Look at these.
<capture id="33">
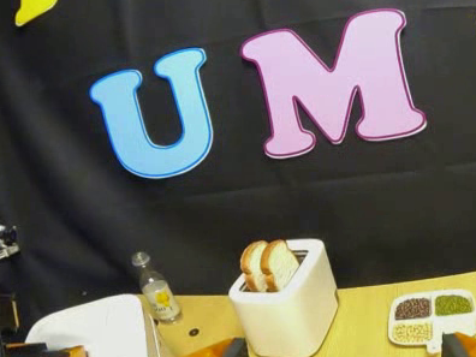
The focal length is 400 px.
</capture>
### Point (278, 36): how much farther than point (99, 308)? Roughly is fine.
6 inches

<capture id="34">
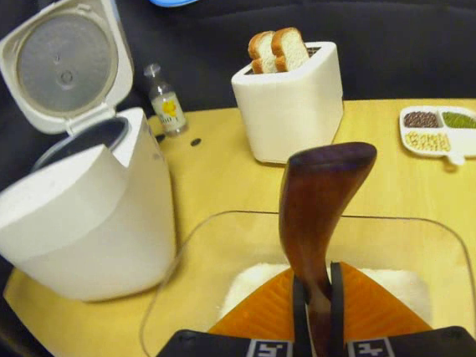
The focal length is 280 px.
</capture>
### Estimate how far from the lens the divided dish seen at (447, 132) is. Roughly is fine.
13 inches

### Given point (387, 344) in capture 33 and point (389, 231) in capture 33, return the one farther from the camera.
point (389, 231) in capture 33

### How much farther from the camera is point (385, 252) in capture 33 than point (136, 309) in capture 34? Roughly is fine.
22 inches

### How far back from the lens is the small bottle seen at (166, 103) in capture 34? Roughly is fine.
22 inches

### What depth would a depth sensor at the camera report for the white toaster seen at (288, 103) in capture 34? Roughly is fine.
13 inches

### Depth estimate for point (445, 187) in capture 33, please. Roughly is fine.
30 inches

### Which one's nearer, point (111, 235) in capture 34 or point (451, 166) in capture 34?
point (111, 235) in capture 34

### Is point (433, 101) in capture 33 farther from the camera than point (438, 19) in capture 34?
yes

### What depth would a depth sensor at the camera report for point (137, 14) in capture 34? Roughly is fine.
24 inches

